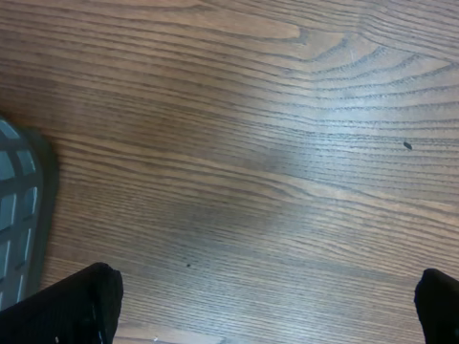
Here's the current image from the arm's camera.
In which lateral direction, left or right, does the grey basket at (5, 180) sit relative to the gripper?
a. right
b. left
b
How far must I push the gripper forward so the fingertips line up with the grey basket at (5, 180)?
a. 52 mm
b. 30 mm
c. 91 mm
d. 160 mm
c
